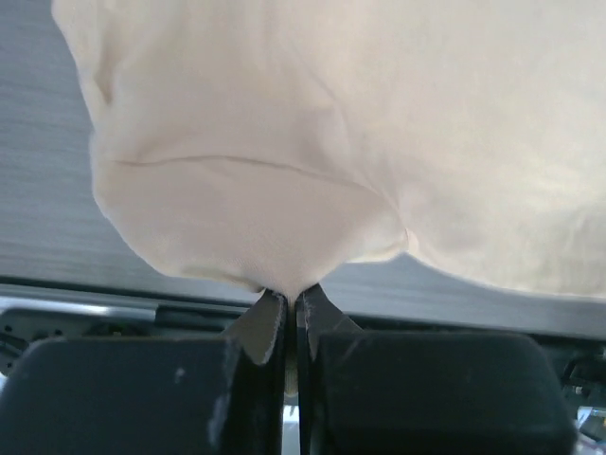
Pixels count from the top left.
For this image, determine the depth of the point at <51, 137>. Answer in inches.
roughly 11.1 inches
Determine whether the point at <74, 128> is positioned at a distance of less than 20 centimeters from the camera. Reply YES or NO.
NO
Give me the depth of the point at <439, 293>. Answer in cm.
roughly 38.4 centimeters
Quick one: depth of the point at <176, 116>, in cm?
roughly 27.6 centimeters
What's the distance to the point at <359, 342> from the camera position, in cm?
roughly 3.6 centimeters
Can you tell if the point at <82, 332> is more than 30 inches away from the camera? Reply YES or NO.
NO
